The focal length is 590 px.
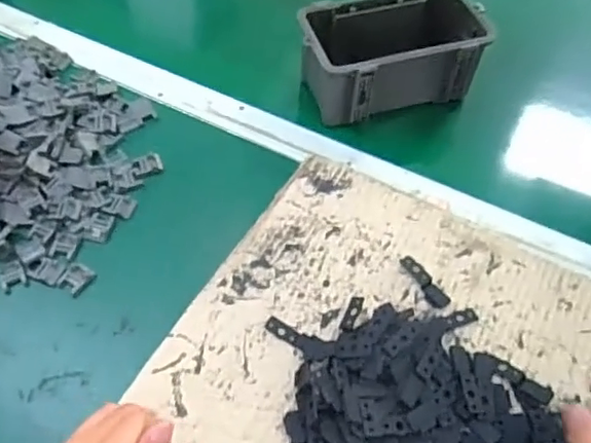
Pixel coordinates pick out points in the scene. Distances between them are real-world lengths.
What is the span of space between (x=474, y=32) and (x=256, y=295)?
345 millimetres

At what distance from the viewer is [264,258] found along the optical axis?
0.498 m

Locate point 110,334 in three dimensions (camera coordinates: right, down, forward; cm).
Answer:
(-14.6, 8.9, 45.7)

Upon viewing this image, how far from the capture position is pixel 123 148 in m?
0.565

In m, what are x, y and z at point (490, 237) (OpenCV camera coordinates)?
(0.169, 0.014, 0.519)

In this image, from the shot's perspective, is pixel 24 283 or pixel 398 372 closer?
pixel 398 372

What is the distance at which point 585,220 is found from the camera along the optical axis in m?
1.511

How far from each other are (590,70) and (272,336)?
115.7cm

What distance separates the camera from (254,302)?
0.473 m

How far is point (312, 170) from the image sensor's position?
0.553m

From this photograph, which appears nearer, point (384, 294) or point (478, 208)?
point (384, 294)

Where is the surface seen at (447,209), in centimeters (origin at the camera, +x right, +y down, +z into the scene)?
(13.8, -1.1, 54.1)

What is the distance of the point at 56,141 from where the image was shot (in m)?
0.545

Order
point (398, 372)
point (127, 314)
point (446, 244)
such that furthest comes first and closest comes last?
point (446, 244)
point (127, 314)
point (398, 372)

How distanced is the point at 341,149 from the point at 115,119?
227 millimetres

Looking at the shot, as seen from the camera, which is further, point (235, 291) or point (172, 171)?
point (172, 171)

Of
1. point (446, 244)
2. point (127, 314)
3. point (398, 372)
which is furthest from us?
point (446, 244)

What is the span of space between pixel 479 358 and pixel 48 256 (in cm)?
35.9

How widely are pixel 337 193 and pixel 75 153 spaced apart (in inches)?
9.82

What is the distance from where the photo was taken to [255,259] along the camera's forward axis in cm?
49.7

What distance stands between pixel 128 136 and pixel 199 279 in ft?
0.594

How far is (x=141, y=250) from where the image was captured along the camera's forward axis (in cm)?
50.1

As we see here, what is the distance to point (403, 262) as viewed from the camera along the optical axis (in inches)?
19.64
